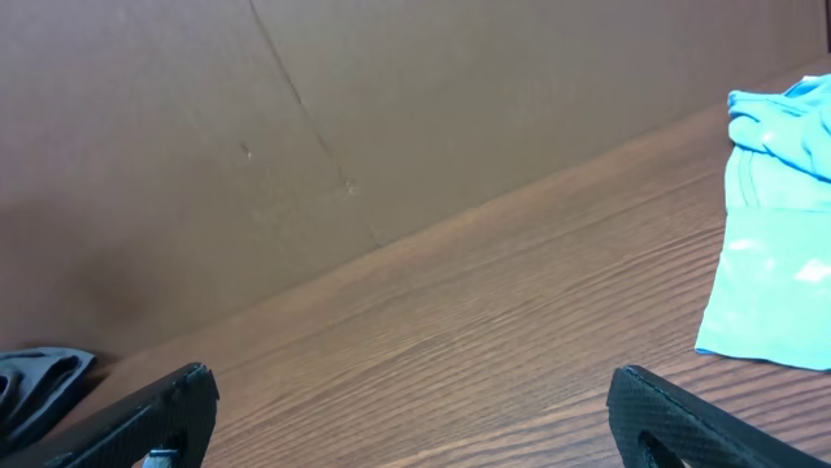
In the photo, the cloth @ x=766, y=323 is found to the right of the gripper.
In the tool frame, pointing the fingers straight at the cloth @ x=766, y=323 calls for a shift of 23.1 cm to the right and 9.6 cm down.
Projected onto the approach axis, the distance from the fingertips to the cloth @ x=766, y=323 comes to 15.3 cm.
